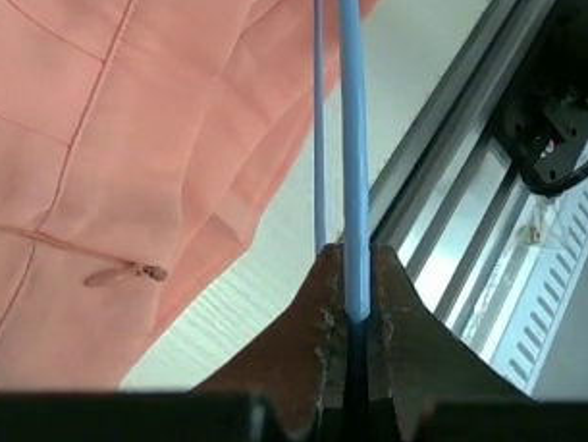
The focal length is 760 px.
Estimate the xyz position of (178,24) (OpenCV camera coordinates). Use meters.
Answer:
(-0.042, -0.074, 0.281)

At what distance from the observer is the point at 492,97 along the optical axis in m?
0.449

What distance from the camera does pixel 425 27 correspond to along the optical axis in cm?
42.4

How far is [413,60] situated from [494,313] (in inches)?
5.94

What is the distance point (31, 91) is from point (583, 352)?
1.212ft

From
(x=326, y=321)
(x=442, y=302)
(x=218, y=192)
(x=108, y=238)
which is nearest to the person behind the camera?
(x=326, y=321)

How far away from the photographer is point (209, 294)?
0.334 m

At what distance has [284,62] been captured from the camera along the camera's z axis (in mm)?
343

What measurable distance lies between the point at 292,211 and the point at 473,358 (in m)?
0.274

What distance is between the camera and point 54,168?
0.799ft

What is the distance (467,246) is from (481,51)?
0.407ft

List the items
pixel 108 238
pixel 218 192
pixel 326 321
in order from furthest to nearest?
pixel 218 192 > pixel 108 238 > pixel 326 321

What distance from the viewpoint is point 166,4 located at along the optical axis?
27.8 centimetres

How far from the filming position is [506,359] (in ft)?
1.409

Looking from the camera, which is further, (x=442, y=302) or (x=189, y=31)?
(x=442, y=302)

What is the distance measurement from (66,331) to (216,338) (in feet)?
0.374

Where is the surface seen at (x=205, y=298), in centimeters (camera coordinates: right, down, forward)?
(-3.7, 3.2, 33.3)

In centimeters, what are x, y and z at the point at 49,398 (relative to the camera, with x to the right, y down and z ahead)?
(-1.1, 0.8, 3.7)

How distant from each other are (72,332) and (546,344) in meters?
0.315

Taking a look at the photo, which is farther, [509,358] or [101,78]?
[509,358]

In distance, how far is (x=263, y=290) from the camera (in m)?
0.350

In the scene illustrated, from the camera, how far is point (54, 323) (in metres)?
0.225

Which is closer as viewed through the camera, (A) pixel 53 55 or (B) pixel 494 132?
(A) pixel 53 55
